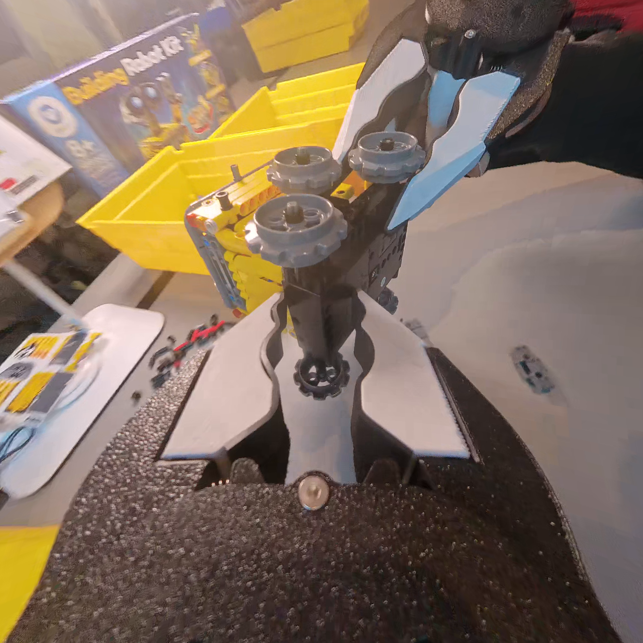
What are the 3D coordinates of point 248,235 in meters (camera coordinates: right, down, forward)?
(-0.028, -0.033, 0.103)

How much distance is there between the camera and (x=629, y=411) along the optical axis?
0.185 meters

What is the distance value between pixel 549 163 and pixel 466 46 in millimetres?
298

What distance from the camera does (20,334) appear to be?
163.3 centimetres

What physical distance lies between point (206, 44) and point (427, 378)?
0.670 m

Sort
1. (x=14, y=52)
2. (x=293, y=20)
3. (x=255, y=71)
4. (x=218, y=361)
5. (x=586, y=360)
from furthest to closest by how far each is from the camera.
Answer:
(x=255, y=71) > (x=293, y=20) > (x=14, y=52) > (x=586, y=360) > (x=218, y=361)

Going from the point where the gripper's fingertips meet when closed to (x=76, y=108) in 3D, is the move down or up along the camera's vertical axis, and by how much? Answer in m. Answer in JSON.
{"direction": "up", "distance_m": 0.291}

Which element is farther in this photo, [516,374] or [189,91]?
[189,91]

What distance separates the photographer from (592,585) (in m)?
0.147

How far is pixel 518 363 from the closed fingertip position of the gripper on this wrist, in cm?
18.2

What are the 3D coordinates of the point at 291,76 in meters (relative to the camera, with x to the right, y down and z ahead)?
(-0.079, -0.640, 0.705)

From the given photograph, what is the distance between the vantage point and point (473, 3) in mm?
148

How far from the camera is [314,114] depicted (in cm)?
53.5

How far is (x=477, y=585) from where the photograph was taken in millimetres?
41

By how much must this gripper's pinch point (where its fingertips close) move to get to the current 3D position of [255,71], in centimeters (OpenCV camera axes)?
(-18.9, -70.1, 62.0)

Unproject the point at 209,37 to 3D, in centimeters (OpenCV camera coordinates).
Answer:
(-20.0, -51.0, 48.3)

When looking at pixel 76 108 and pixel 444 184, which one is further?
pixel 76 108

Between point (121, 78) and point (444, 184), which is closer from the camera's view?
point (444, 184)

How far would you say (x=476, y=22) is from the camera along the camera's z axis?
5.76 inches

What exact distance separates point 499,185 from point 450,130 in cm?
27.4

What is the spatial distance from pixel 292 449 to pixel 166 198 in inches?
18.86

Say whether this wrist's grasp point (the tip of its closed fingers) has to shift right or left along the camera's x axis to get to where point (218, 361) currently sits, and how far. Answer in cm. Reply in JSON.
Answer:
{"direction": "left", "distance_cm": 3.4}

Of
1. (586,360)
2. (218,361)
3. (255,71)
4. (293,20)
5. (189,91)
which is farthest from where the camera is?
(255,71)

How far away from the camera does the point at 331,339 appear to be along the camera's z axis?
0.151 metres

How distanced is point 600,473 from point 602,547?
0.133 ft

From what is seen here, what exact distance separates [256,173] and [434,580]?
0.660 ft

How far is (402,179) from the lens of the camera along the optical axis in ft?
0.464
